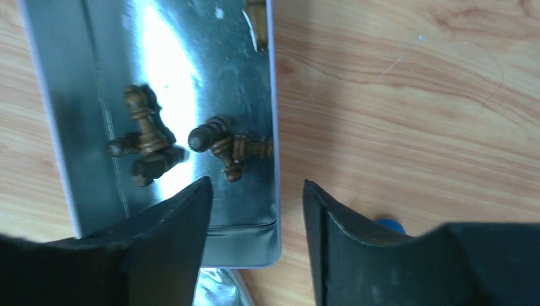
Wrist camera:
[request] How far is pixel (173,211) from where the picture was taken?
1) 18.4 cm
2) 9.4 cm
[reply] 2) 9.4 cm
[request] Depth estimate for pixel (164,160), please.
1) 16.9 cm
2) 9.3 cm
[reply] 1) 16.9 cm
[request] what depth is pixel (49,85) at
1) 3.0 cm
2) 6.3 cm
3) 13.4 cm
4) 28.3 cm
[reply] 3) 13.4 cm
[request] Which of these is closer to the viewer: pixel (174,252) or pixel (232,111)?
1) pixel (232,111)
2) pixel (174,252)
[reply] 2) pixel (174,252)
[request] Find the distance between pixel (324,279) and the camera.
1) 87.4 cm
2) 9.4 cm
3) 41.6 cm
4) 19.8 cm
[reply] 2) 9.4 cm
